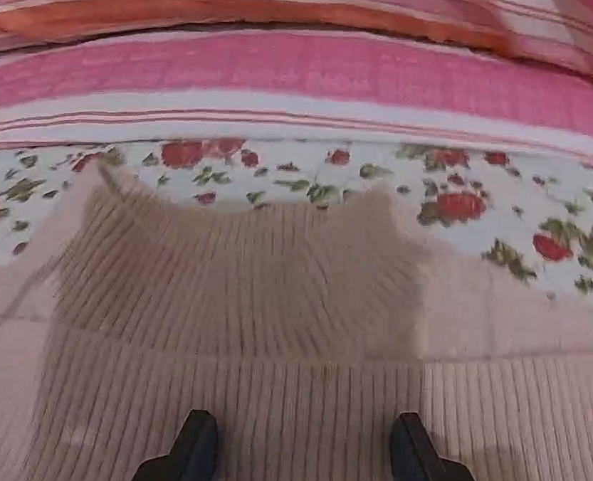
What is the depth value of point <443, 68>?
238 millimetres.
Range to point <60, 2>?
242 millimetres.
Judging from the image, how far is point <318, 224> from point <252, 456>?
88 millimetres.
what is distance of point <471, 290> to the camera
135 millimetres.
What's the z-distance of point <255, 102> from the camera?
226 millimetres.
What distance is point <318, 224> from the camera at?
164 millimetres.
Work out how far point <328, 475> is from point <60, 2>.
322 millimetres.
